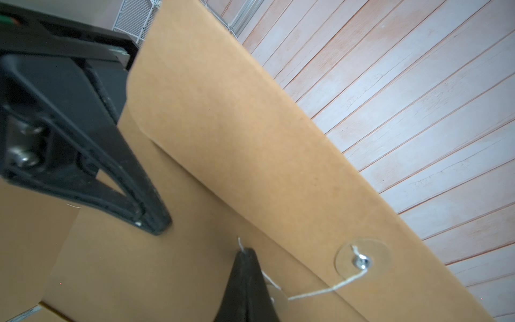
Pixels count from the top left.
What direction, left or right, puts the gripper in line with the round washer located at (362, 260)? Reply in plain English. Relative to my fingers, the round washer located at (362, 260) is on my right.
